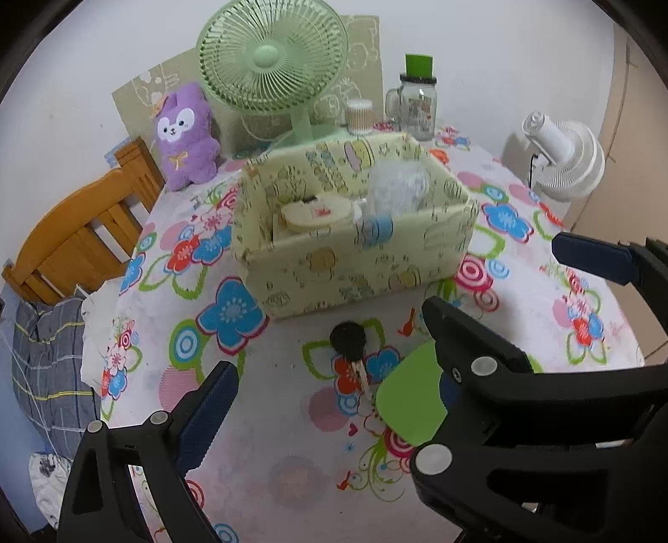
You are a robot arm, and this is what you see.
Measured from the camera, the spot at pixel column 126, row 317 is 0.27 meters away.
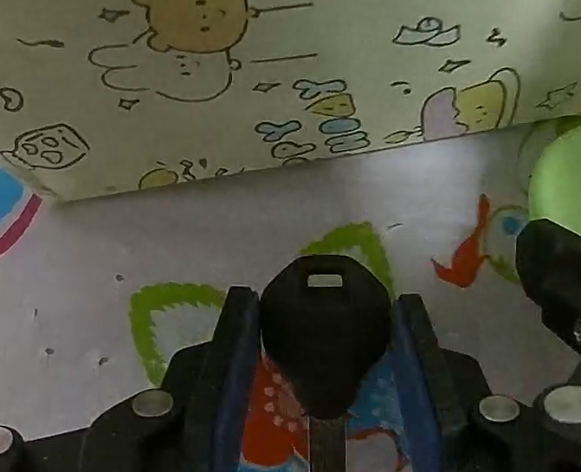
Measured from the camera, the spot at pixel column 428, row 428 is 0.07 meters away.
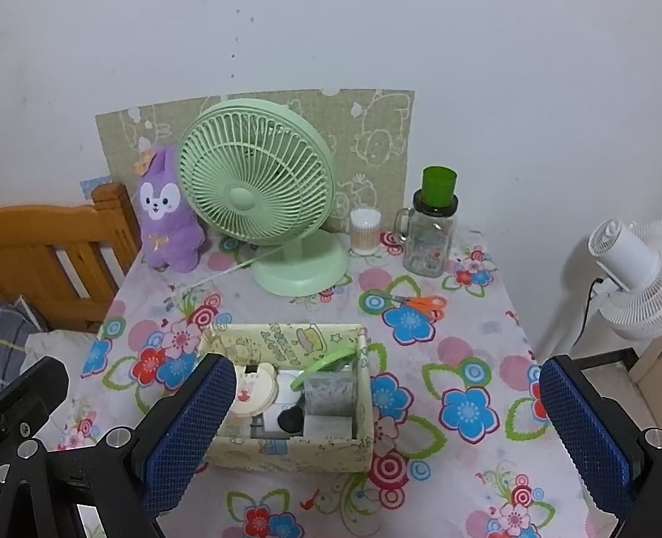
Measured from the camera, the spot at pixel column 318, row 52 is 0.52 meters away.
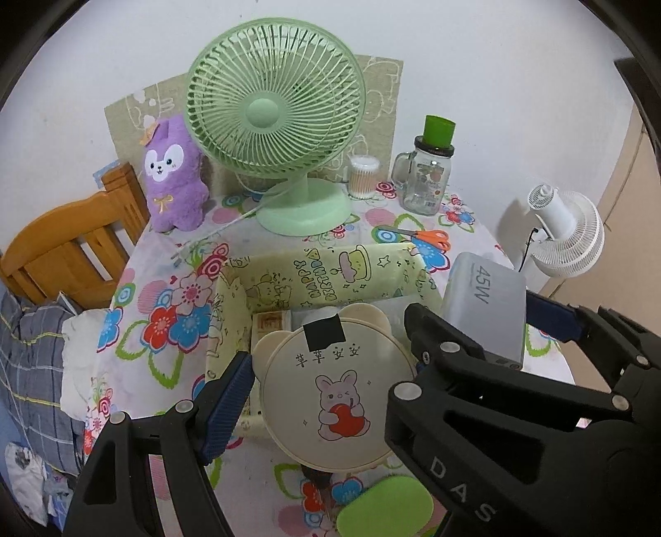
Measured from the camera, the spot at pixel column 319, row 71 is 0.18 meters away.
